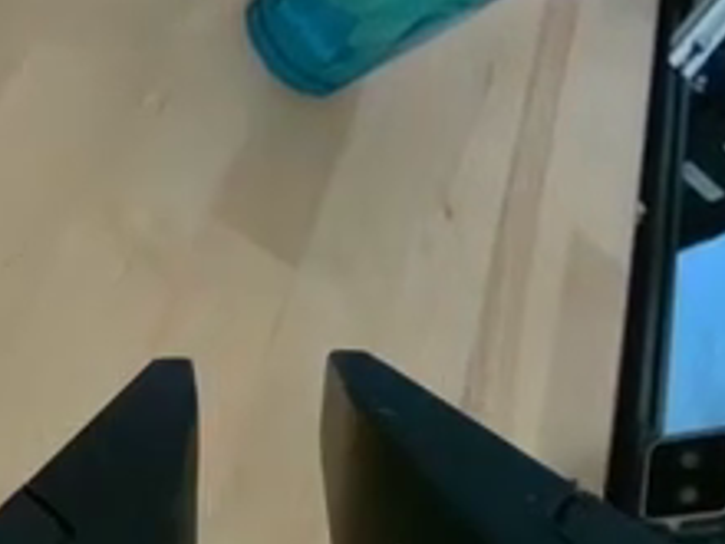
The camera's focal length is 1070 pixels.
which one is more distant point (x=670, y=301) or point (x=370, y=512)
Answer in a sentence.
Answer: The more distant is point (x=670, y=301).
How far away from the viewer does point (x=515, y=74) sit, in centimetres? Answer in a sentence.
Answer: Its depth is about 62cm.
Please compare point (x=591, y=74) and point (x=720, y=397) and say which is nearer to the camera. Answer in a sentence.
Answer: The nearer one is point (x=591, y=74).
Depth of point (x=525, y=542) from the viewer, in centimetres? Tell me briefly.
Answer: Around 7cm.
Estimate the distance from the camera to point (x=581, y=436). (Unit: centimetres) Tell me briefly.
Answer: 54cm, roughly.
